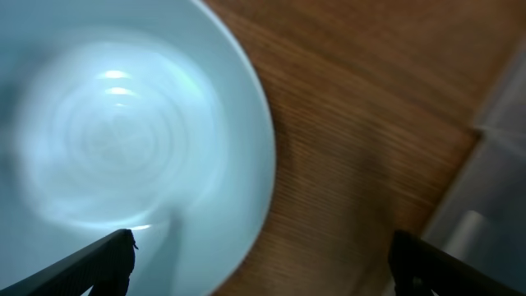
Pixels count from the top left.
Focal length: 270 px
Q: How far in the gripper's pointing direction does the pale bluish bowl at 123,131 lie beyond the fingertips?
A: ~0.038 meters.
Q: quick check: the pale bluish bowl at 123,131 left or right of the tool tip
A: Left.
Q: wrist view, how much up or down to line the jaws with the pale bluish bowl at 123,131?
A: Up by 0.027 meters.
